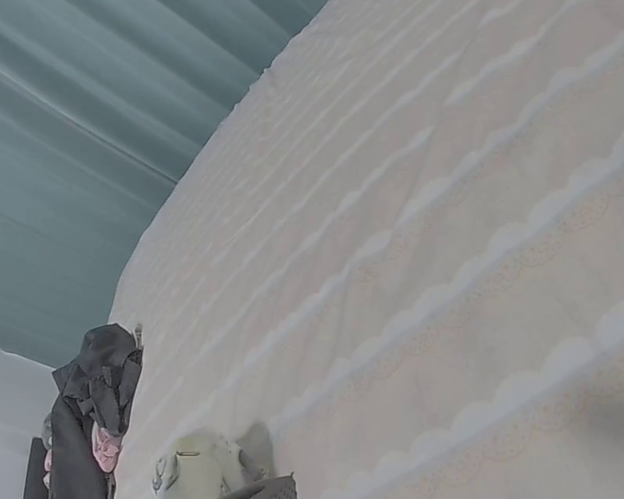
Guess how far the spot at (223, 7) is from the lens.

about 1386 millimeters

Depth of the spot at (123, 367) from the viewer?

about 796 millimeters

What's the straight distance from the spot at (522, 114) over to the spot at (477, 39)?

about 138 millimeters

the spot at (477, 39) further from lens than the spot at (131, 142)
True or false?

false

